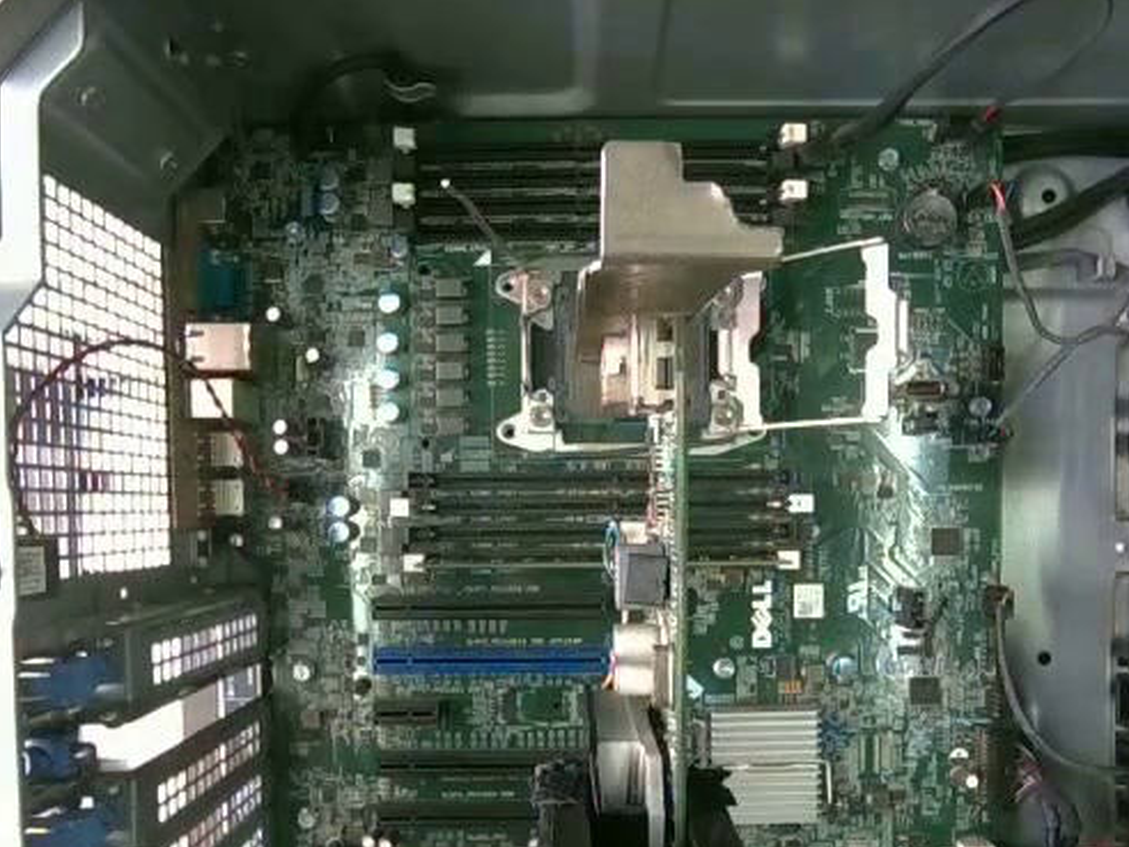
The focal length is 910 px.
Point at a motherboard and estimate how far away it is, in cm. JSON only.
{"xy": [528, 515], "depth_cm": 35.0}
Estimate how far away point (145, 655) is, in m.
0.256
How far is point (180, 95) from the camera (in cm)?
26.7
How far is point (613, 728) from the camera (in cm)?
14.8
